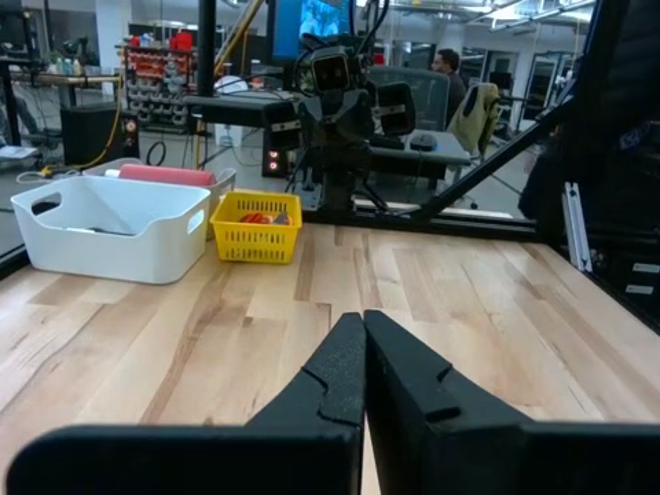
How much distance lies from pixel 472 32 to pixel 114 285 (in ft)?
13.213

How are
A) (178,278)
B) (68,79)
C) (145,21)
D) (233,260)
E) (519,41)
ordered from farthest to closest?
(145,21) → (519,41) → (68,79) → (233,260) → (178,278)

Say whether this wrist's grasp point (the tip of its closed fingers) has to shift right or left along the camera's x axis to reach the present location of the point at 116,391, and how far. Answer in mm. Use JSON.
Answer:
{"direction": "left", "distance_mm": 172}

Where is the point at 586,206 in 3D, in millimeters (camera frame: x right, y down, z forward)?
(426, -67, 748)

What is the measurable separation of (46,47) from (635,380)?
4.513 meters

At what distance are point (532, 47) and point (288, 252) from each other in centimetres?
408.2

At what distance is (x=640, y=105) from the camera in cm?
70.6

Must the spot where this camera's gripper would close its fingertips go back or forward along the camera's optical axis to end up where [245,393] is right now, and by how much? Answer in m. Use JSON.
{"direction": "forward", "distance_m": 0.237}

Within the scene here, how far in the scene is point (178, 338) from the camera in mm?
406

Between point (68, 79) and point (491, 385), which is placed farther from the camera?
point (68, 79)

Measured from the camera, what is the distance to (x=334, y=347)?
8.4 cm

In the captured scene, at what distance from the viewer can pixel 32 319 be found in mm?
410

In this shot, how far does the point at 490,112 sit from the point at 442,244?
229.2 centimetres

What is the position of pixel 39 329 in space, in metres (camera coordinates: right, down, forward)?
(-0.267, 0.075, 0.398)

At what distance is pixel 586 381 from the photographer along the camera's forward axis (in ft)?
1.321

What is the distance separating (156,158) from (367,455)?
396.3 centimetres

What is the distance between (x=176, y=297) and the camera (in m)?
0.476

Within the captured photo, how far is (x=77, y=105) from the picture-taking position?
3.589 metres

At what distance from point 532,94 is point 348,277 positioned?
4058 millimetres

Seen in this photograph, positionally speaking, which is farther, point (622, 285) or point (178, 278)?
point (622, 285)

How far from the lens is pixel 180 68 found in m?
4.268

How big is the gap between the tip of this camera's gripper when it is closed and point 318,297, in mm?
399

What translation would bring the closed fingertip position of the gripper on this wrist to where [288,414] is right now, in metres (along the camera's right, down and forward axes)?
(-0.013, 0.002, -0.050)

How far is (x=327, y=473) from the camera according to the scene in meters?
0.036

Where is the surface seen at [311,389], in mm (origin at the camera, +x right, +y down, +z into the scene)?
(-3, 21, 67)

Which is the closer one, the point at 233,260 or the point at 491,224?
the point at 233,260

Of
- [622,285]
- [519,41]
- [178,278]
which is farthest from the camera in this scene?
[519,41]
